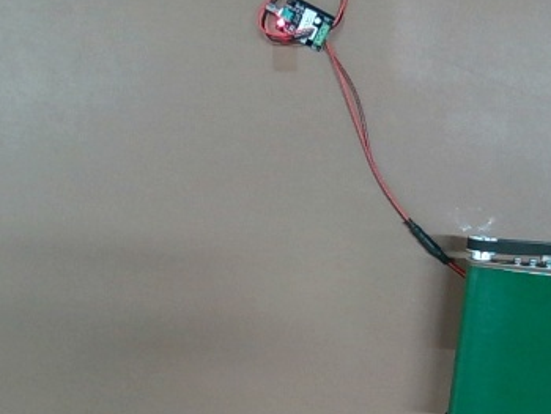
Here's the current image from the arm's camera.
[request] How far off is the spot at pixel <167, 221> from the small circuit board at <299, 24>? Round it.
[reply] 23 cm
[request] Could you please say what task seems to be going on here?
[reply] It appears to be work with a small wired electronics setup, though the exact task isn't clear.
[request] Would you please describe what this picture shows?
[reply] A small circuit board with red and black wires lies on a plain brownish surface, with the wires running to a black sleeve beside a green object at the lower right.
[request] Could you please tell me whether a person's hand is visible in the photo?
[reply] No, there isn't one.
